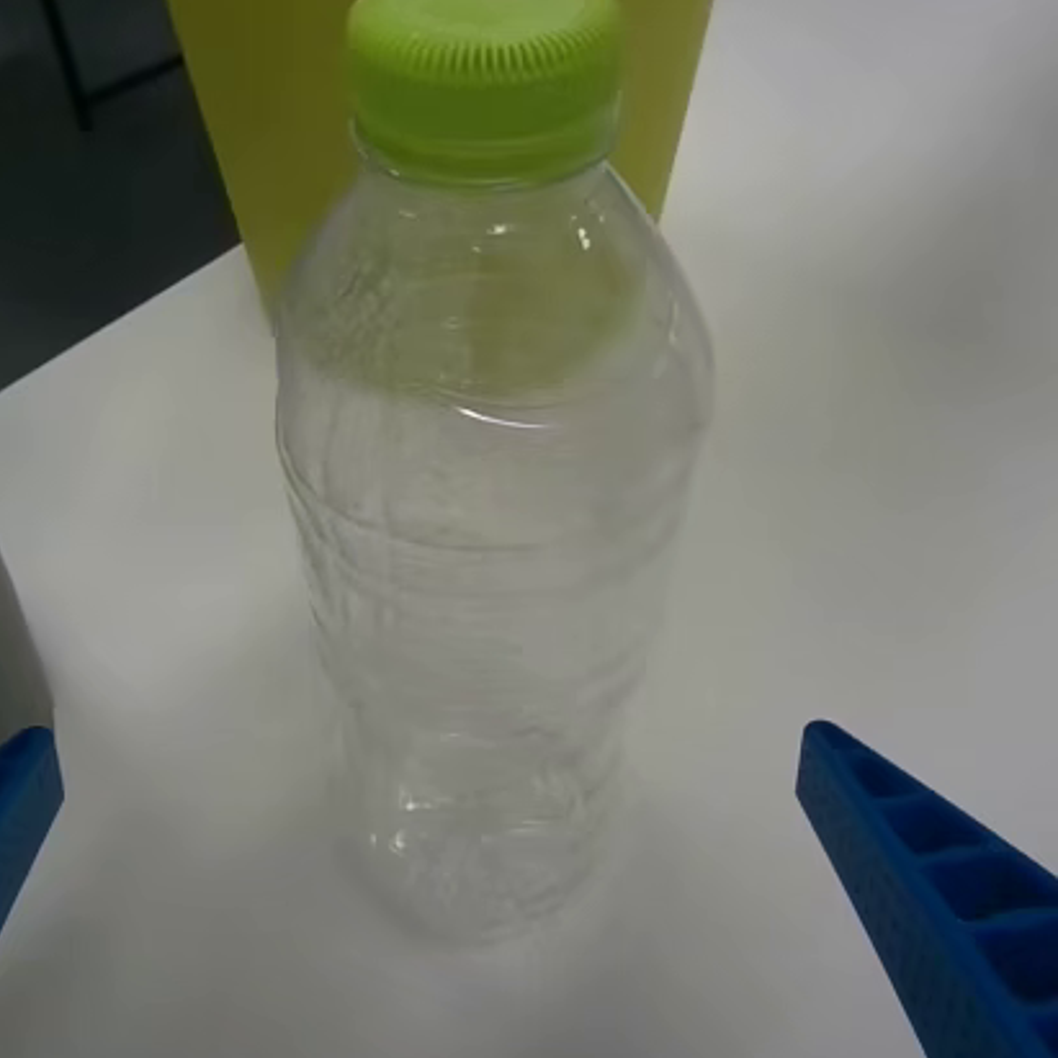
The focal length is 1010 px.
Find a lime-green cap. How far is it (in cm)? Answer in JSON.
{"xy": [480, 68], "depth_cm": 10.3}
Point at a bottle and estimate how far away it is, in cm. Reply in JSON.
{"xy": [492, 405], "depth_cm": 12.2}
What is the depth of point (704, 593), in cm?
30.2
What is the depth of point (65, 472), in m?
0.346
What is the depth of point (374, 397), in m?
0.124
